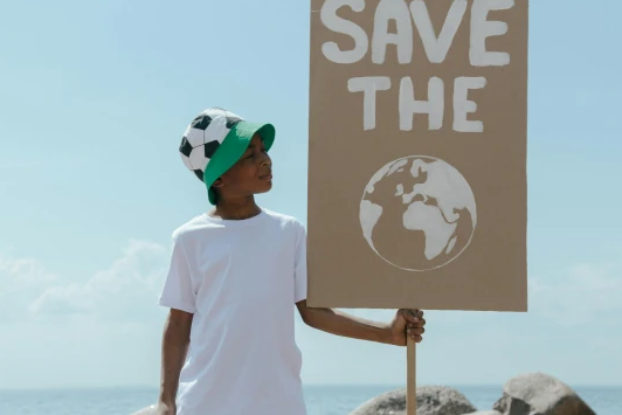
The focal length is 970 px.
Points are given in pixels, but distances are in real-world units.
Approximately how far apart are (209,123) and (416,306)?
0.93 m

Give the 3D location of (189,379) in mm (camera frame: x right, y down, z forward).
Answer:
(-390, 554, 3112)

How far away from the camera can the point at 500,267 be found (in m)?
3.20

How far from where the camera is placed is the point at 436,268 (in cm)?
320

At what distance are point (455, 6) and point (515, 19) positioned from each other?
20 centimetres

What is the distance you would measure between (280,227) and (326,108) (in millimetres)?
431

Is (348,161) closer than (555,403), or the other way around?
(348,161)

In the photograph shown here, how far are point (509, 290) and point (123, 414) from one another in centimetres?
3108

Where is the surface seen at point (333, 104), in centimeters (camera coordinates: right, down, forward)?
(8, -35, 324)

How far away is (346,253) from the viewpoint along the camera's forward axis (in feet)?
10.5

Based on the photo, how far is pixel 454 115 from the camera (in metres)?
3.22

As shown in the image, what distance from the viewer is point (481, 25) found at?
325 centimetres

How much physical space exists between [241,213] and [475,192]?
2.57 ft

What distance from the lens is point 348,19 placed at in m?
3.25

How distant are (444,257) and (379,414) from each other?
5.05 m

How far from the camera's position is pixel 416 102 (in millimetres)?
3223

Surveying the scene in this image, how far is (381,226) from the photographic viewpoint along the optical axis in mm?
3220

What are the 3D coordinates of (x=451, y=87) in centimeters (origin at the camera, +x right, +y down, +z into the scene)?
(47, -40, 323)

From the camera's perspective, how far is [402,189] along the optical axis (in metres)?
3.21

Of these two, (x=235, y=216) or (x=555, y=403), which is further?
(x=555, y=403)

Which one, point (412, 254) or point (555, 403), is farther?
point (555, 403)
